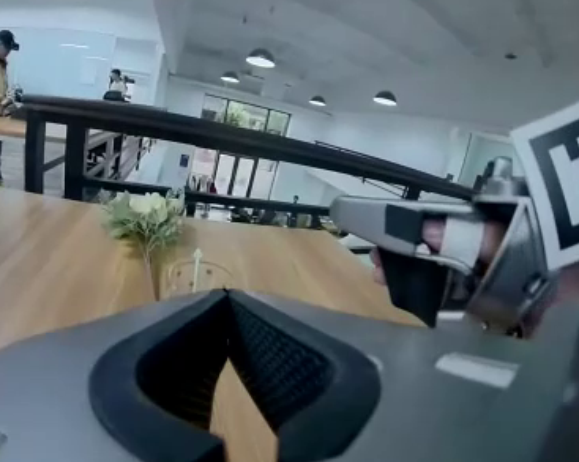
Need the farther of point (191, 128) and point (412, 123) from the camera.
point (412, 123)

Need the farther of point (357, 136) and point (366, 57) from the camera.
point (357, 136)

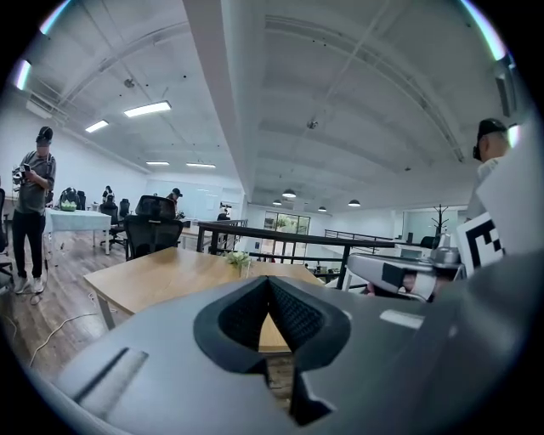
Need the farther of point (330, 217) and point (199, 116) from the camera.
point (330, 217)

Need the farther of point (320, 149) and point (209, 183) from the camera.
point (209, 183)

